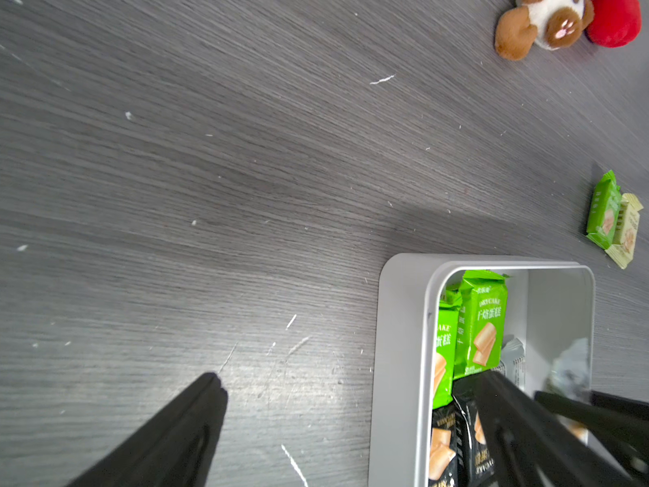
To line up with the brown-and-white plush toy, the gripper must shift right.
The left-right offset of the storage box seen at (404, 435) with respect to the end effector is 3.9 centimeters right.
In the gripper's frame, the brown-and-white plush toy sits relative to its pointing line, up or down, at 14.0 centimeters up.
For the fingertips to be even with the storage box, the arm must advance 3.7 centimeters.
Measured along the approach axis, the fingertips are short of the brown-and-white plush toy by 24.2 centimeters.
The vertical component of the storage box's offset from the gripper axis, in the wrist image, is 9.3 centimeters down.
